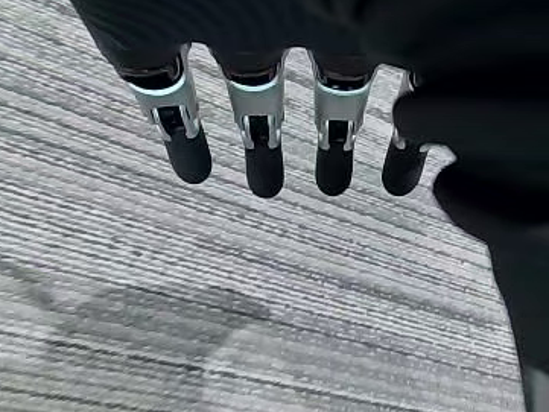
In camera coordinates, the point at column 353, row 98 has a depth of 149 millimeters.
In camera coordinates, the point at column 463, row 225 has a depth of 70 millimeters.
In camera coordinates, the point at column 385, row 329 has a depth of 355 millimeters.
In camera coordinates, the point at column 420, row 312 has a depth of 380 millimeters.
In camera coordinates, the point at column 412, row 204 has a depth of 450 millimeters.
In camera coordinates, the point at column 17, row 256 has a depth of 275 millimeters.
